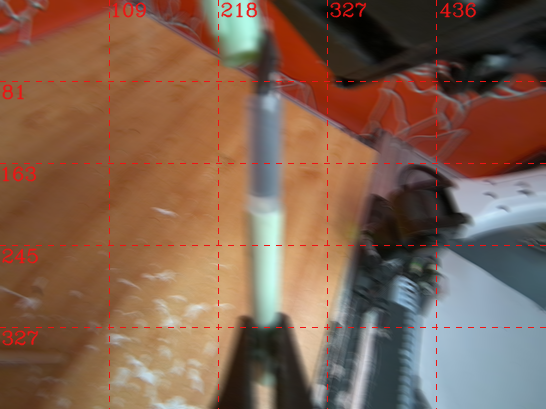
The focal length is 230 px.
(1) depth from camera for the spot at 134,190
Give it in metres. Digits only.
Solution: 0.344
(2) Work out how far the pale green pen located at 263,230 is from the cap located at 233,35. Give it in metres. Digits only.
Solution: 0.051
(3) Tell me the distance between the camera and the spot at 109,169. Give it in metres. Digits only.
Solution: 0.347
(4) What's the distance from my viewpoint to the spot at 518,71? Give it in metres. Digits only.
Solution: 0.123
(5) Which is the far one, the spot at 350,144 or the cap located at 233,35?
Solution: spot at 350,144
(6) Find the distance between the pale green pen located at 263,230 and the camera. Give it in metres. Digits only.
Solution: 0.071
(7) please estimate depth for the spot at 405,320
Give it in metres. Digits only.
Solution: 0.382
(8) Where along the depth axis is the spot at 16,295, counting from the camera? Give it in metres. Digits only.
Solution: 0.252
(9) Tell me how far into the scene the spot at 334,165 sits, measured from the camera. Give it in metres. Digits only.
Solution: 0.492
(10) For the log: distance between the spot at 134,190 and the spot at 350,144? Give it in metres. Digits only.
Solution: 0.451
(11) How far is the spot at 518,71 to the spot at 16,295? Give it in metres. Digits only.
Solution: 0.470
